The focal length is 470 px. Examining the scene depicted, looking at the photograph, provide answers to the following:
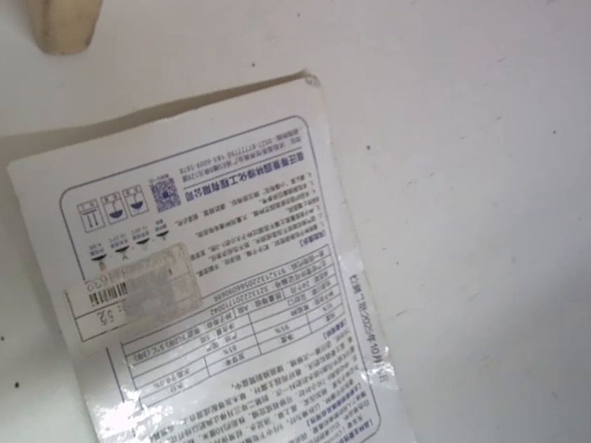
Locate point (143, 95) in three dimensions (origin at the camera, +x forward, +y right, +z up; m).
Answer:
(0.140, -0.046, 0.036)

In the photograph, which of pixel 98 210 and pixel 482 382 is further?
pixel 482 382

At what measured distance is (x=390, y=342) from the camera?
181 mm

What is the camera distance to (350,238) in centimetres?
17.4

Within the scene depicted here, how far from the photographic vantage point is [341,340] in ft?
0.562

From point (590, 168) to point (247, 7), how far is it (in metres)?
0.155

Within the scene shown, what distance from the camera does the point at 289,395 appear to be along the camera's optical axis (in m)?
0.161

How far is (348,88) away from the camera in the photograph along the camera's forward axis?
0.174 meters

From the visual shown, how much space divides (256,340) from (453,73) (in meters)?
0.115

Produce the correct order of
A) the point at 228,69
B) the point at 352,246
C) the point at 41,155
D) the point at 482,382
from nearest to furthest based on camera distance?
1. the point at 41,155
2. the point at 228,69
3. the point at 352,246
4. the point at 482,382

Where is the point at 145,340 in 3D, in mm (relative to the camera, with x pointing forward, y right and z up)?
(137, -46, -34)

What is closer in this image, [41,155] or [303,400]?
[41,155]

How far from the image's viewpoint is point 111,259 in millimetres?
133

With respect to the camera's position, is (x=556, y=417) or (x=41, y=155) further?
(x=556, y=417)

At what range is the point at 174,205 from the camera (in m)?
0.143

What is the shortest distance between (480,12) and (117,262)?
157mm

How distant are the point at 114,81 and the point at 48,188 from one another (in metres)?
0.036

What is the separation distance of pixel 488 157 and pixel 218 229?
0.356 ft

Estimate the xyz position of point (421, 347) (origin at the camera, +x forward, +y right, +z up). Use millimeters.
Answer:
(188, 44, -44)

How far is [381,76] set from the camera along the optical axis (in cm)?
18.0

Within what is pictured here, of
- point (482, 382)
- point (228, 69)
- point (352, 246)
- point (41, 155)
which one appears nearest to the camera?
point (41, 155)

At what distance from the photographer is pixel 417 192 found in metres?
0.187
